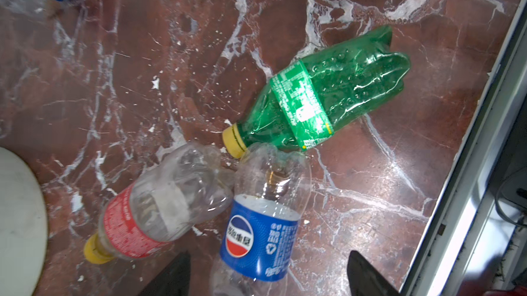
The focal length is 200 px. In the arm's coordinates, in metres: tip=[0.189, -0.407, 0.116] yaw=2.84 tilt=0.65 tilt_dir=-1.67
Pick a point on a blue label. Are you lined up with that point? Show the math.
Blue label: pixel (258, 241)
Going straight down, the gripper lands at: (276, 239)
Error right in the picture: about -0.012 m
Error up in the picture: about -0.001 m
Picture right, in the arm's axes = (cos(yaw), sin(yaw)) = (cos(2.84), sin(2.84)) = (-0.955, 0.297)
Picture up, in the arm's axes = (-sin(yaw), cos(yaw)) = (-0.297, -0.955)
Move = error right * picture right + error up * picture up = -0.012 * (-0.955, 0.297) + (-0.001) * (-0.297, -0.955) = (0.012, -0.003) m
New position = tip + move = (0.189, -0.407) + (0.012, -0.003) = (0.201, -0.410) m
Distance to move = sqrt(0.012^2 + (-0.003)^2) = 0.012 m
Lined up (within 0.02 m)? 0.012 < 0.02, so yes
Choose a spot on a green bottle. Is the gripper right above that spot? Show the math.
Green bottle: pixel (345, 80)
Going straight down, the gripper lands at: (276, 239)
Error right in the picture: about 0.055 m
Error up in the picture: about 0.112 m
Picture right, in the arm's axes = (cos(yaw), sin(yaw)) = (cos(2.84), sin(2.84)) = (-0.955, 0.297)
Picture up, in the arm's axes = (-sin(yaw), cos(yaw)) = (-0.297, -0.955)
Move = error right * picture right + error up * picture up = 0.055 * (-0.955, 0.297) + 0.112 * (-0.297, -0.955) = (-0.086, -0.091) m
New position = tip + move = (0.189, -0.407) + (-0.086, -0.091) = (0.103, -0.498) m
Distance to move = sqrt((-0.086)^2 + (-0.091)^2) = 0.125 m
Lined up (within 0.02 m)? 0.125 >= 0.02, so no
